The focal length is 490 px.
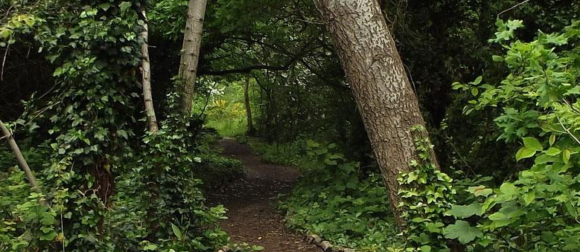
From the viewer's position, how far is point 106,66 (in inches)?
176

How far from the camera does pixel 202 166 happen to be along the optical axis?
505 inches

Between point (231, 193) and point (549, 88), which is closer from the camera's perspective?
point (549, 88)

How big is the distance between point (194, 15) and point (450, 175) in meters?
4.12

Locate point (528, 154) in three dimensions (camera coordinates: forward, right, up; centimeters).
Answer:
(270, 131, -16)

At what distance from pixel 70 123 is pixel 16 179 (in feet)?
2.86

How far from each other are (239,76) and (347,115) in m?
6.09

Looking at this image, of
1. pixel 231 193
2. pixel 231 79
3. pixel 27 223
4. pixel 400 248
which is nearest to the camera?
pixel 27 223

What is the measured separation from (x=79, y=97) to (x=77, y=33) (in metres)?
0.57

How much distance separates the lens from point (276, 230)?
841 cm

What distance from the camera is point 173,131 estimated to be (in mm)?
5562

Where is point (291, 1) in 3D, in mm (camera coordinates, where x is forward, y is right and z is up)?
(9556, 29, 2415)

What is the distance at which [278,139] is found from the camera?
1967cm

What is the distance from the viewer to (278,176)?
50.4 feet

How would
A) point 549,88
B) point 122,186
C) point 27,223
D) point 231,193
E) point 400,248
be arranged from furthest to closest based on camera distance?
point 231,193, point 122,186, point 400,248, point 27,223, point 549,88

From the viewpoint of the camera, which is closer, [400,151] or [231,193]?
[400,151]

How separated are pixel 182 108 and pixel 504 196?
3785mm

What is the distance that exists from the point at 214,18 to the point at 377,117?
590 centimetres

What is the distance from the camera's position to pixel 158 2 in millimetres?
9114

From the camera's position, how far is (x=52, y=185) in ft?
13.8

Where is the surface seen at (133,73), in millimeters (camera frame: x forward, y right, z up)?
(4696, -1481, 494)

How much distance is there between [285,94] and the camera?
1770cm

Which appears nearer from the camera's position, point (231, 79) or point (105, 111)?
point (105, 111)
